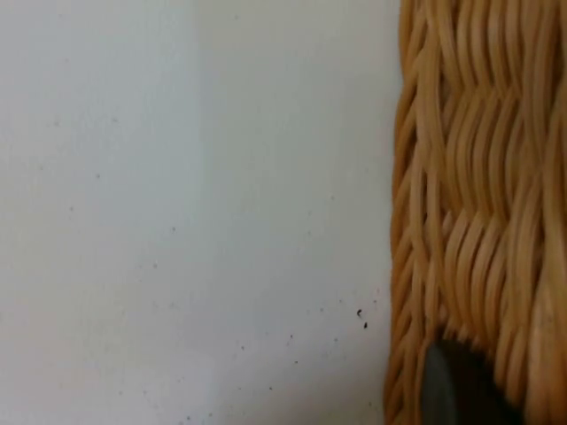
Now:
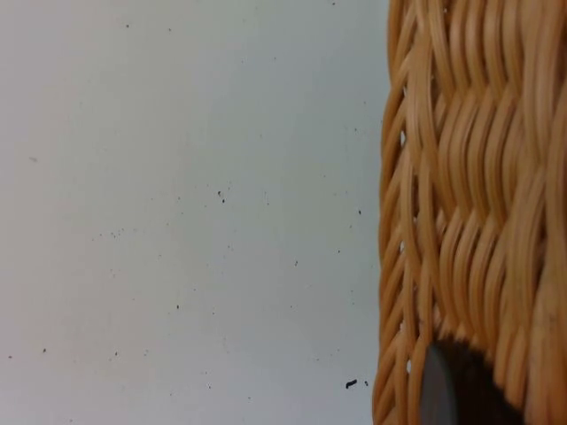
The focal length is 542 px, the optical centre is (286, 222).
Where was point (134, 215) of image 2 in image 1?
[210, 392]
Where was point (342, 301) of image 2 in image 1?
out of view
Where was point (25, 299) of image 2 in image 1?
out of view
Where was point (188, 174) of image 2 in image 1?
[310, 288]
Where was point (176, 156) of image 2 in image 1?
[290, 255]
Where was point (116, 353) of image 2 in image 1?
out of view
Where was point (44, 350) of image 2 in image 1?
out of view
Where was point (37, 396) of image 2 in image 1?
out of view
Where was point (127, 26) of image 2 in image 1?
out of view
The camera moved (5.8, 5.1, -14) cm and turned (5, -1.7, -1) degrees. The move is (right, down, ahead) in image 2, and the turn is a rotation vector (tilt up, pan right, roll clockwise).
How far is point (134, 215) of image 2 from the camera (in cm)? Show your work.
Match in image 1: (210, 392)
Lens distortion: small
Without the rotation = (210, 392) rotated by (-5, 1.7, 1) degrees = (221, 444)
Parallax in y = 444 - 215 = 229 px
Pixels from centre = 444 - 222 = 222 px
Depth = (focal length * move down - pixels from centre * move ahead) / parallax = (542 * 5.1 - 222 * (-14)) / 229 = (2764.2 - (-3108)) / 229 = 5872.2 / 229 = 25.6 cm
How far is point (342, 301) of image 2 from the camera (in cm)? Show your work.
Match in image 1: out of view, so can't triangulate
Depth: about 32.5 cm
